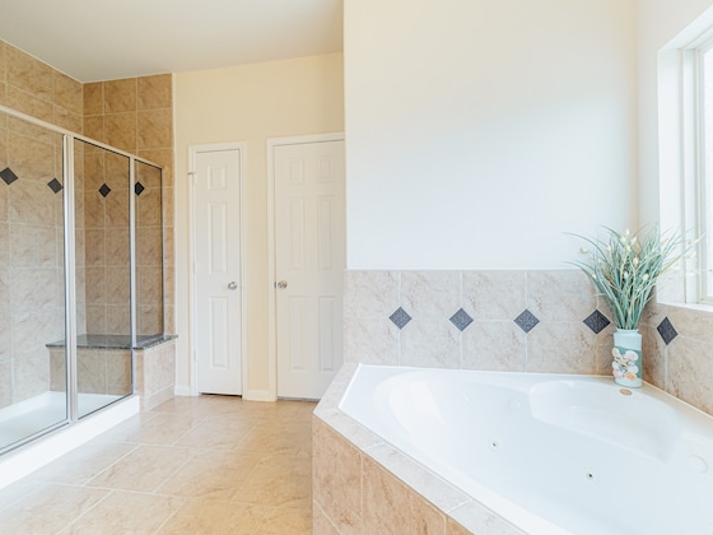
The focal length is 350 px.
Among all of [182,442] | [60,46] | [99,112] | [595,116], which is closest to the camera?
[595,116]

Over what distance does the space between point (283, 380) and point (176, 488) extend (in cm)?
114

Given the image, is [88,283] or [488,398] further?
[88,283]

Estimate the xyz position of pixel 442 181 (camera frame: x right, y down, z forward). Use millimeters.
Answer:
(446, -449, 1861)

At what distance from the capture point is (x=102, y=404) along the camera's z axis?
2.36 meters

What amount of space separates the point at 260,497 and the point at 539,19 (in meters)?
2.65

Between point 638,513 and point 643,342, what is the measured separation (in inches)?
30.0

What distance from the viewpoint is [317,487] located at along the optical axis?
48.9 inches

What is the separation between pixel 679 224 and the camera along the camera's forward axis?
62.0 inches

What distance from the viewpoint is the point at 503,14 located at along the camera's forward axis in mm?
1806

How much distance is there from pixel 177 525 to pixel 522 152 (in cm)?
228

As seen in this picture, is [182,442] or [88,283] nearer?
[182,442]

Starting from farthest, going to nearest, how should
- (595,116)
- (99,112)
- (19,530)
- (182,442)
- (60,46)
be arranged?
1. (99,112)
2. (60,46)
3. (182,442)
4. (595,116)
5. (19,530)

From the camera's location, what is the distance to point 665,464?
121cm

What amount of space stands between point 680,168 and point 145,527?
270 cm

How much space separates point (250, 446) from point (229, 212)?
1.71 meters

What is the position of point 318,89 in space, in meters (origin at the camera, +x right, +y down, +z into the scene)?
(-0.29, -1.34, 2.67)

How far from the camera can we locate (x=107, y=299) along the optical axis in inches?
108

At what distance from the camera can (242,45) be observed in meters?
2.51

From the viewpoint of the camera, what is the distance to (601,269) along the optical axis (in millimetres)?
1703

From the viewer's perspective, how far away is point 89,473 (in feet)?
5.80

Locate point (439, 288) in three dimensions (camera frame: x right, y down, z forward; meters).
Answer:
(0.43, 0.11, 1.86)

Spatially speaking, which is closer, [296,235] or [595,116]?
[595,116]
